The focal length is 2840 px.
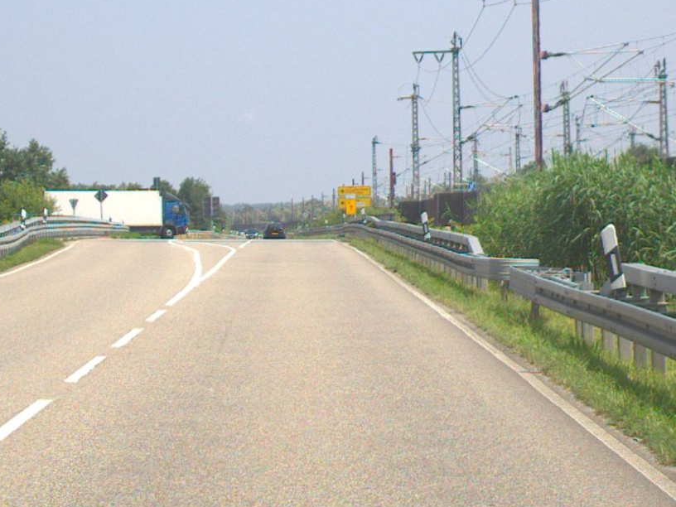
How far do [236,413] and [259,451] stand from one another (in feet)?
10.1

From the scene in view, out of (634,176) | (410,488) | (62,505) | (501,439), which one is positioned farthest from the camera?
(634,176)

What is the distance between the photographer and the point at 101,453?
16863 millimetres

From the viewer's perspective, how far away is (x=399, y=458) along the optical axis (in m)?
16.8

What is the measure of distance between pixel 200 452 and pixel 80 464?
102cm

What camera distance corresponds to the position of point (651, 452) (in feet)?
56.4

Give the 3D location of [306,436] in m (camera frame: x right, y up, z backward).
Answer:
(-0.20, -1.17, -18.23)

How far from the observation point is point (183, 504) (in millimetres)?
14210

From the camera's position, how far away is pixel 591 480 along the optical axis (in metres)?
15.5

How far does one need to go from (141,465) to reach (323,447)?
1.71m

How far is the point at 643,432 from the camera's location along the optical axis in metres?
18.4

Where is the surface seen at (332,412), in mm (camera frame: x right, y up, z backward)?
(-39, -1132, -20240)

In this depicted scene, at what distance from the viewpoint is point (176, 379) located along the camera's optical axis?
78.4ft

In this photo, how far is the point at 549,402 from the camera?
2153cm

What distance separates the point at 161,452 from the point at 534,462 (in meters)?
2.23

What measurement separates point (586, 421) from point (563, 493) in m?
4.87

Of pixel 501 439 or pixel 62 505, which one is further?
pixel 501 439

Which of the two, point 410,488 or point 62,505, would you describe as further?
point 410,488

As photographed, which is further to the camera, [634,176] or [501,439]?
[634,176]

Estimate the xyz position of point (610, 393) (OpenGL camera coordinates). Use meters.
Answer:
(2.06, -1.06, -21.54)

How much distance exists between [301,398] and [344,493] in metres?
7.06

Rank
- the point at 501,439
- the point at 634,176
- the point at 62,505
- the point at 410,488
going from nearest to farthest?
the point at 62,505
the point at 410,488
the point at 501,439
the point at 634,176

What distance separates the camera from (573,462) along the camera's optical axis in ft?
54.2
